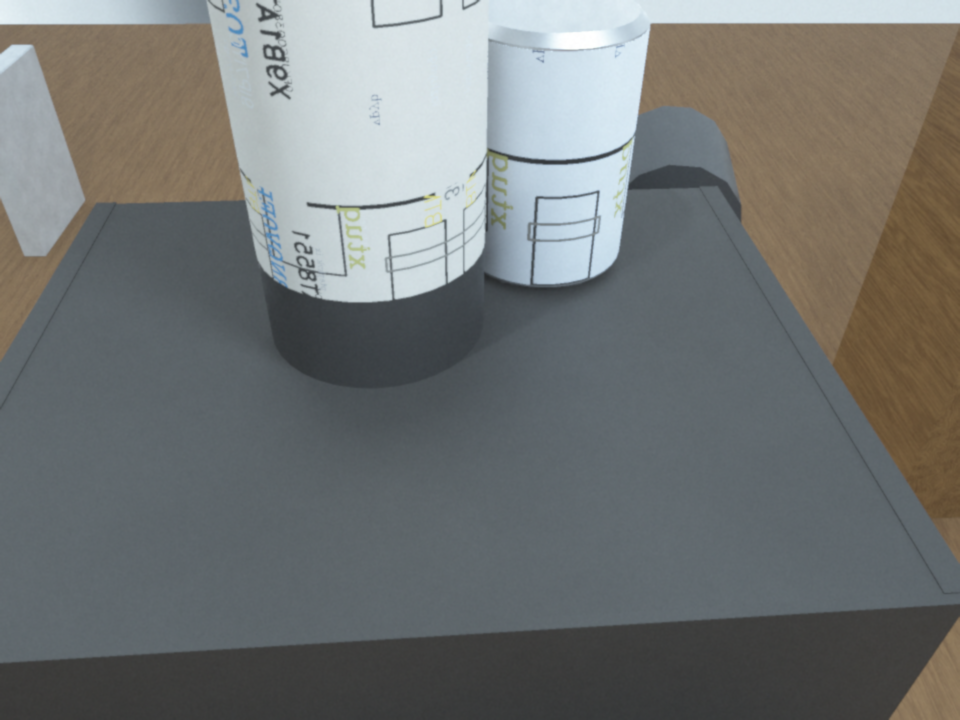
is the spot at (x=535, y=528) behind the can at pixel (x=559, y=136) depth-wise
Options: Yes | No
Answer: No
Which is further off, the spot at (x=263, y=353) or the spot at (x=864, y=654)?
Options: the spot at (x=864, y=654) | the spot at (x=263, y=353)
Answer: the spot at (x=263, y=353)
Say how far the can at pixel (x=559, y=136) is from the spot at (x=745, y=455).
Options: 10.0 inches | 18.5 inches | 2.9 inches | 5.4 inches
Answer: 5.4 inches
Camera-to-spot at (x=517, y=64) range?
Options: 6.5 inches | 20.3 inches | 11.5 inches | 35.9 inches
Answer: 11.5 inches
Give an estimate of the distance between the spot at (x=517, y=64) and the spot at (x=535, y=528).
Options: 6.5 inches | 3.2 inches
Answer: 6.5 inches
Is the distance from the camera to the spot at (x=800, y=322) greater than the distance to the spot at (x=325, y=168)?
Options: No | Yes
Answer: Yes
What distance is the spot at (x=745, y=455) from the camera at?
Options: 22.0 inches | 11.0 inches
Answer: 11.0 inches
